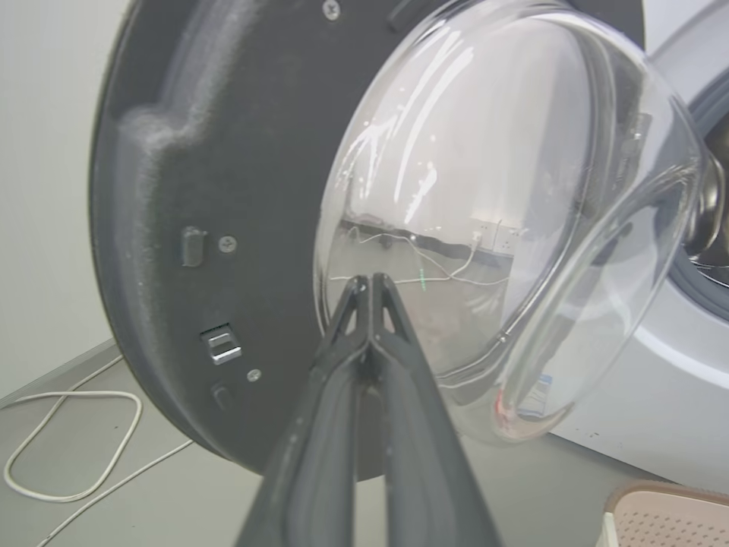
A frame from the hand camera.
How far does pixel (566,493) lie from the point of view of this shot? 0.576 m
what is the distance from camera to pixel (56,339) minus the distance to pixel (231,241) 0.627 m
Camera-to-pixel (36,140) range? 0.598 m
